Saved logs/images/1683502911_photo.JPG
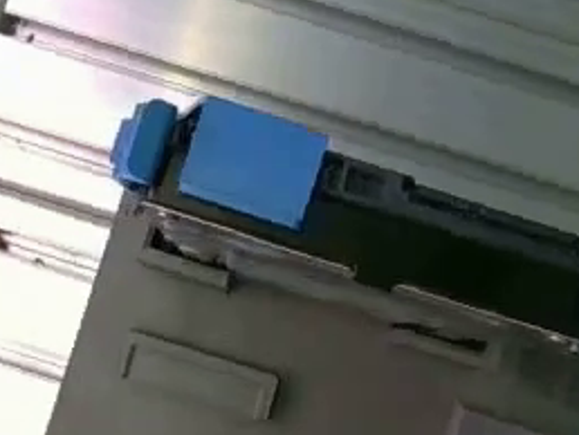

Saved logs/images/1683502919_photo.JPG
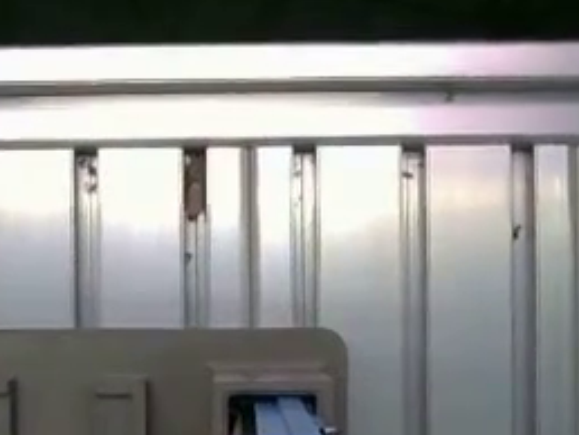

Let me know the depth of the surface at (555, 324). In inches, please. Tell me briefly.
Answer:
Looks like 13.0 inches.
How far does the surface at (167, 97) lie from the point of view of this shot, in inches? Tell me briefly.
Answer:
It's 13.0 inches away.
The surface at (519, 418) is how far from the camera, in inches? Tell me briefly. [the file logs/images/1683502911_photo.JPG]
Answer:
I'd say 12.7 inches.
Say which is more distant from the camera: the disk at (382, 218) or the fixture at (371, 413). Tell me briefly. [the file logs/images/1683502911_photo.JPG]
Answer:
the fixture
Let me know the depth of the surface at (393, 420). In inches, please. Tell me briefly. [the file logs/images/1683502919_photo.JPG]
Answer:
Close to 12.8 inches.
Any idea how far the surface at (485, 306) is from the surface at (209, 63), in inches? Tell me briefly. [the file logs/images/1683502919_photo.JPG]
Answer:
Straight line: 5.3 inches.
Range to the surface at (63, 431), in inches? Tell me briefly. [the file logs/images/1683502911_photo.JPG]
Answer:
Somewhere near 12.5 inches.
